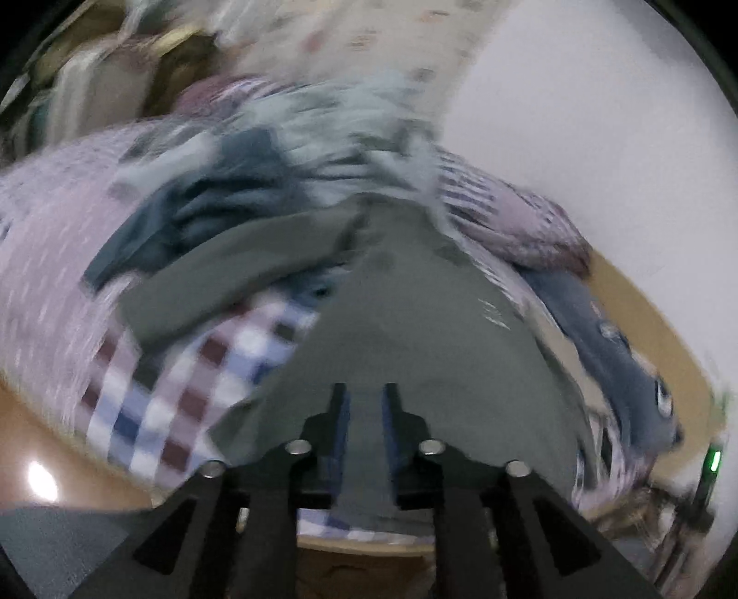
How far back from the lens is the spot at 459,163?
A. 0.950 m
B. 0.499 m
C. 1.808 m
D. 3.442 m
A.
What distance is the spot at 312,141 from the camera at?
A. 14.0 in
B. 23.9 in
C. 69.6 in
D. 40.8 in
B.
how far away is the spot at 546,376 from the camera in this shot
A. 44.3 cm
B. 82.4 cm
A.
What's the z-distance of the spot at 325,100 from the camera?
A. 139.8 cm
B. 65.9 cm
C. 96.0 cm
B.
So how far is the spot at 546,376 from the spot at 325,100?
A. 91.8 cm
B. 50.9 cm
A.
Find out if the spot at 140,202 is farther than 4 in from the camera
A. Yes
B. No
A.
